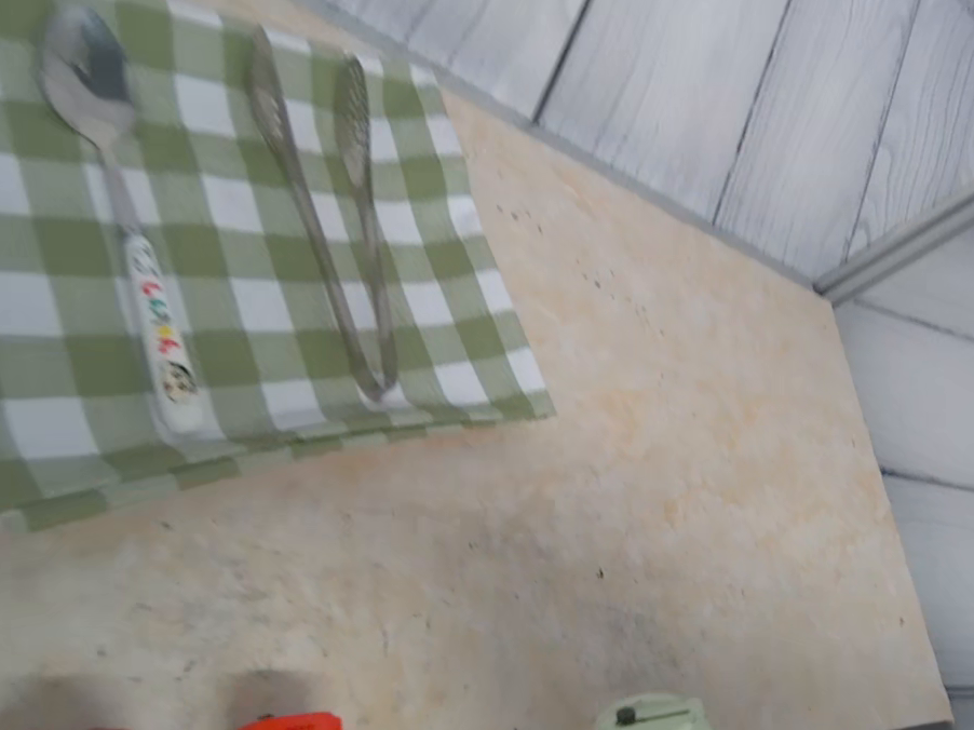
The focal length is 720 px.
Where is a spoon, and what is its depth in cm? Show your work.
Pixel: (86, 92)
Opposite edges: (66, 8), (173, 435)
Size in pixels = √((173 − 66)² + (435 − 8)²) = 440 px
Physical size ≈ 17.7 cm
Distance from the camera = focal length × physical size / size in pixels = 720 × 17.7 / 440 = 29.0 cm
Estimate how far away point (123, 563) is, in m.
0.270
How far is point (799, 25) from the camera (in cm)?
53.8
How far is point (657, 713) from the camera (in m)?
0.226
